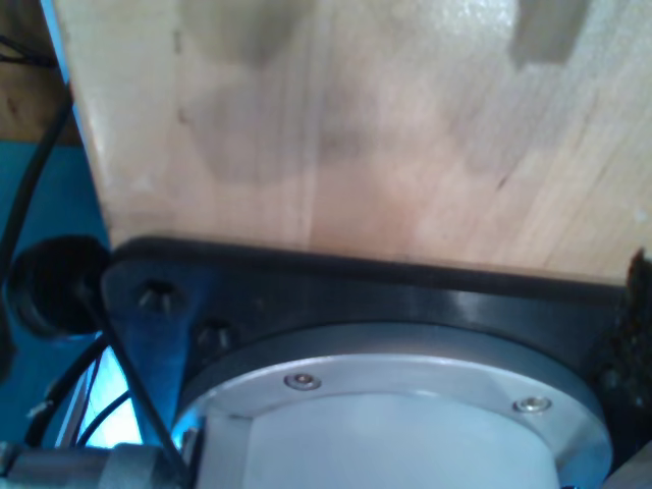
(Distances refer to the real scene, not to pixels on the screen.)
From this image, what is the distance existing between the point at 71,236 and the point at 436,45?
0.315ft

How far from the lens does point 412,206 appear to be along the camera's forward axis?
0.119m

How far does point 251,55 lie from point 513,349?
85 mm

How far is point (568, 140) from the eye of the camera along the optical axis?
106mm

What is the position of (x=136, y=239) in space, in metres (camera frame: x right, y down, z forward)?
(-0.040, -0.002, 0.131)

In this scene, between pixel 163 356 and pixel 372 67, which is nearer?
pixel 372 67

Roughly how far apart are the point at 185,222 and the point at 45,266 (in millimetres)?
37

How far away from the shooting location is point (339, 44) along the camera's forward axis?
95mm

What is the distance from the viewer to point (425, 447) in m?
0.133

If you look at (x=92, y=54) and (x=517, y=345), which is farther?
(x=517, y=345)

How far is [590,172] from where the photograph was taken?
0.110 metres

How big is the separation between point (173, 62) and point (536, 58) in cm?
5.6

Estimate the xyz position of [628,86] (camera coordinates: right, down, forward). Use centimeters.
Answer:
(4.7, -2.5, 9.7)

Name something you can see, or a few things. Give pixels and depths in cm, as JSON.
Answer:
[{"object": "tabletop", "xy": [356, 133], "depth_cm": 10.7}]

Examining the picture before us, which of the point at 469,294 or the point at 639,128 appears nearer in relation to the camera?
the point at 639,128

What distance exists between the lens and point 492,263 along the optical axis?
130 millimetres

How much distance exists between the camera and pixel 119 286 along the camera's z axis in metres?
0.134

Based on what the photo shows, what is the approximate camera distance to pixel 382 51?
96mm
